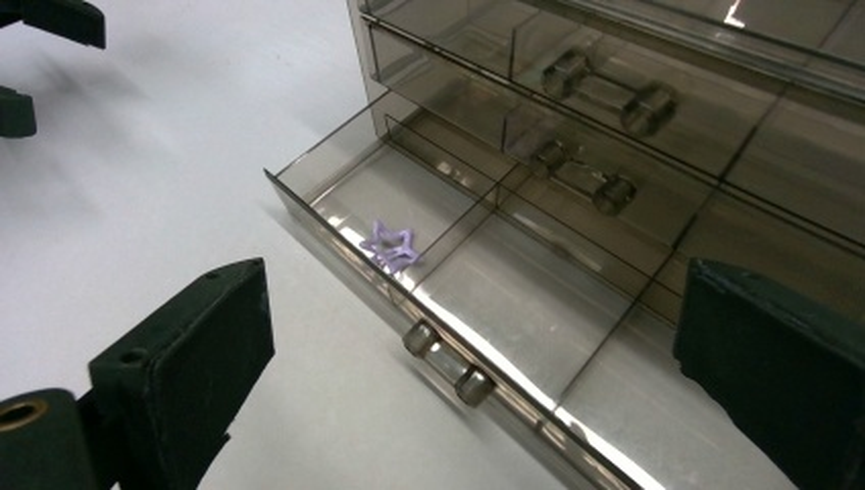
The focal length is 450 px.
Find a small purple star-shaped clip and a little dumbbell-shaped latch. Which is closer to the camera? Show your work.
Small purple star-shaped clip: at (388, 243), depth ≈ 20.3 cm
Little dumbbell-shaped latch: at (647, 111), depth ≈ 11.1 cm
Compare the depths: 11.1 < 20.3
Closer: little dumbbell-shaped latch
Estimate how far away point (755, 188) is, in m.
0.114
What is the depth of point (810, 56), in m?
0.093
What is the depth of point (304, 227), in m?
0.212
